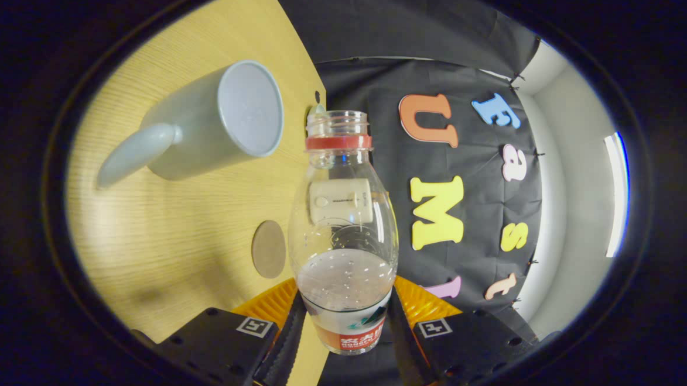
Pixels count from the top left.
the bottle at x=344, y=231 depth (from camera): 3.5 inches
shallower of point x=320, y=185 and point x=499, y=209: Point x=320, y=185
measured depth of point x=280, y=189: 16.0 inches
point x=418, y=210 depth from viewpoint: 32.0 inches
farther target (point x=263, y=254, point x=431, y=144): Point x=431, y=144
measured depth of point x=388, y=71: 33.1 inches
3D dist the bottle at x=344, y=231 to point x=280, y=189: 13.7 inches
point-to-point distance point x=499, y=209–point x=263, y=254: 44.6 inches
